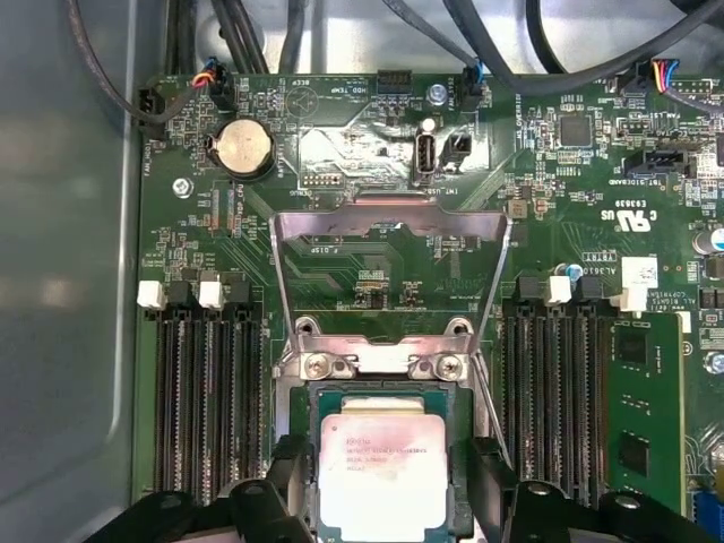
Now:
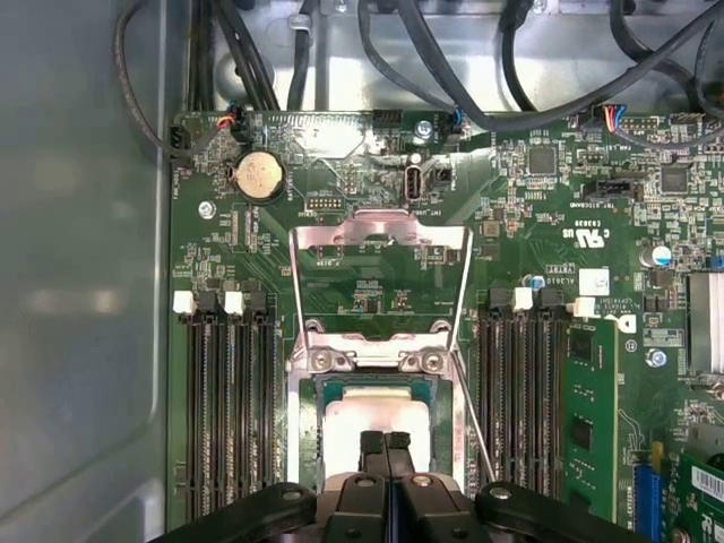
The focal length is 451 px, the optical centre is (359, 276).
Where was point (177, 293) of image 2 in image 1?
[142, 283]
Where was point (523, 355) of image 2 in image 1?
[557, 359]
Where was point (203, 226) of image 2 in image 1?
[178, 207]
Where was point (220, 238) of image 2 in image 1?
[197, 221]
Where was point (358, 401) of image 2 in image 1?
[359, 413]
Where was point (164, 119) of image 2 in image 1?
[134, 82]
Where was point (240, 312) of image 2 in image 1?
[218, 307]
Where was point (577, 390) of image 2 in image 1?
[627, 401]
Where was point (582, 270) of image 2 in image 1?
[625, 259]
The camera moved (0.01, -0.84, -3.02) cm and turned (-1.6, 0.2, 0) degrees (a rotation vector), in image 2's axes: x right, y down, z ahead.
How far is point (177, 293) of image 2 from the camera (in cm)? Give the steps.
Match in image 1: (142, 283)
Lens distortion: small
Without the rotation = (142, 283) rotated by (1.6, -0.2, 0) degrees = (140, 270)
Parallax in x = 140 - 177 = -37 px
Pixels from centre = 140 - 359 = -219 px
Depth = (focal length * move right - pixels from centre * move ahead) / parallax = (451 * 0.01 - (-219) * (-3.02)) / (-37) = (4.51 - 661.38) / (-37) = -656.87 / (-37) = 17.8 cm
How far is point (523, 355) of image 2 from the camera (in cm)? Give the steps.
Match in image 1: (557, 359)
Lens distortion: small
Without the rotation = (557, 359) rotated by (1.6, -0.2, 0) degrees = (554, 346)
Parallax in x = 554 - 523 = 31 px
Pixels from centre = 554 - 359 = 195 px
Depth = (focal length * move right - pixels from centre * move ahead) / parallax = (451 * 0.01 - 195 * (-3.02)) / 31 = (4.51 - (-588.9)) / 31 = 593.41 / 31 = 19.1 cm
